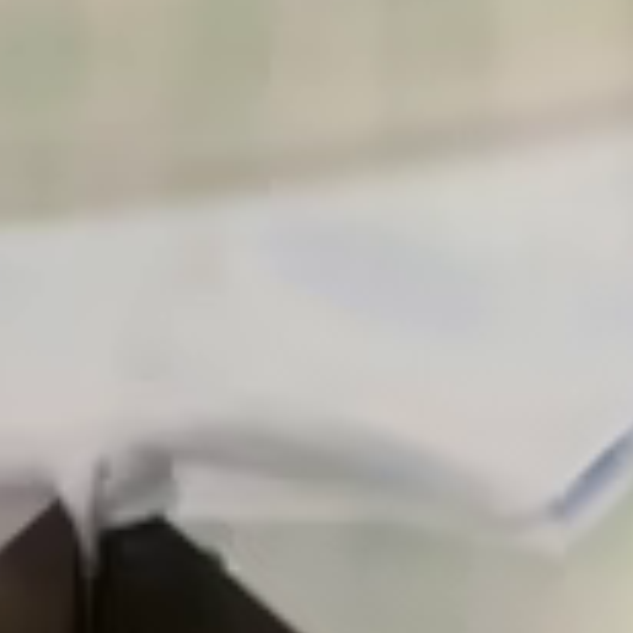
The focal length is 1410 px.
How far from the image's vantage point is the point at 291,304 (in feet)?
1.595

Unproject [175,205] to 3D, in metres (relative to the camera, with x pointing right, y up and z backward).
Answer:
(-0.051, 0.040, -0.509)

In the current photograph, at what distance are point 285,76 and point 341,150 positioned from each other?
1.44 inches

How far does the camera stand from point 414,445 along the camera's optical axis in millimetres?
464

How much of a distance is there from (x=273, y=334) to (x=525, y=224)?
0.090m

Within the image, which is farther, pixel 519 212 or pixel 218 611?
pixel 519 212

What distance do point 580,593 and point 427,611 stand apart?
0.046 m

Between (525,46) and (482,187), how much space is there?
5.0 cm

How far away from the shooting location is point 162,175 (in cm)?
51.5

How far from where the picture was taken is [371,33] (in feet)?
1.642

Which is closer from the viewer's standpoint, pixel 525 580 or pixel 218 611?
pixel 218 611

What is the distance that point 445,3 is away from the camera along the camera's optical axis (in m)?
0.495

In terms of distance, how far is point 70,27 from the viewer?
1.776ft

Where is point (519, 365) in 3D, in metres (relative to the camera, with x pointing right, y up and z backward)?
(0.063, -0.015, -0.463)

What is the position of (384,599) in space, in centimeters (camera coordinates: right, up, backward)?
(2.1, -8.9, -46.0)

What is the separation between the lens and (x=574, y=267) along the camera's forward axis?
0.464m

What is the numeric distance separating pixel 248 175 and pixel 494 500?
0.464 feet

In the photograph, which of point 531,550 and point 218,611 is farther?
point 531,550

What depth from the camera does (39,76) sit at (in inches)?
21.30

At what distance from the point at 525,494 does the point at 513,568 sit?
0.075ft

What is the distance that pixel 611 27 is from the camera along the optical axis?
1.566 ft
